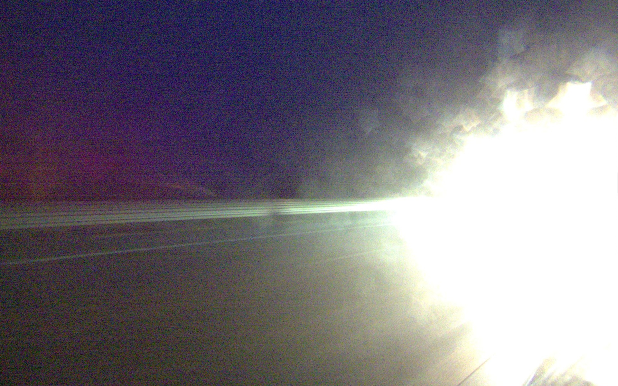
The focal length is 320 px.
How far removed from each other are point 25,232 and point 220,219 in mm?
7335

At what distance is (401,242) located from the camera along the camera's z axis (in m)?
9.36

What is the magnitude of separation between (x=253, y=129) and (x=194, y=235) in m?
8.82

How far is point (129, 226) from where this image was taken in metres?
11.0

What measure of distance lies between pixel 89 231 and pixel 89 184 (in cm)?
143

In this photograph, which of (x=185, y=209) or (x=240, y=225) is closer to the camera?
(x=185, y=209)

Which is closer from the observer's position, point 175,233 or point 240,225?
point 175,233

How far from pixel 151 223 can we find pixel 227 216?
2.95 meters

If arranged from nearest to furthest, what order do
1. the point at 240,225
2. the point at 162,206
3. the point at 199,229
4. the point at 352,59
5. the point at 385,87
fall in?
the point at 385,87, the point at 352,59, the point at 162,206, the point at 199,229, the point at 240,225

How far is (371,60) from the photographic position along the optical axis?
4.12 ft

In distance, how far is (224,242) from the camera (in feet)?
30.1

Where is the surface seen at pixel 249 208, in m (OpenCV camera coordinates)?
(-2.39, 0.80, 13.87)

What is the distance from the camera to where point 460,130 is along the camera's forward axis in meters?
2.40

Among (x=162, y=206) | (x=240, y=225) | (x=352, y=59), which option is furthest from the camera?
(x=240, y=225)

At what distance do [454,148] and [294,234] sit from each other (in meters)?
8.89

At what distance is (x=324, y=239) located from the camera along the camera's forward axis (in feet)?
31.6

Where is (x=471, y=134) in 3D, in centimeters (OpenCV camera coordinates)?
(130, -41, 249)

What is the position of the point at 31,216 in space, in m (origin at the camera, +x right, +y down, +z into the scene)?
(-7.93, 0.77, 9.28)

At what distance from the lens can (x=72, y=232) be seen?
9.94 meters

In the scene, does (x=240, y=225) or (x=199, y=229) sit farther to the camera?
(x=240, y=225)

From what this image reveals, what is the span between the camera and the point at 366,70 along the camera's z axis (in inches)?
47.8

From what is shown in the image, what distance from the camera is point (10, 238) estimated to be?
9001 millimetres

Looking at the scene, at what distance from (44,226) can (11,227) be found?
73 cm
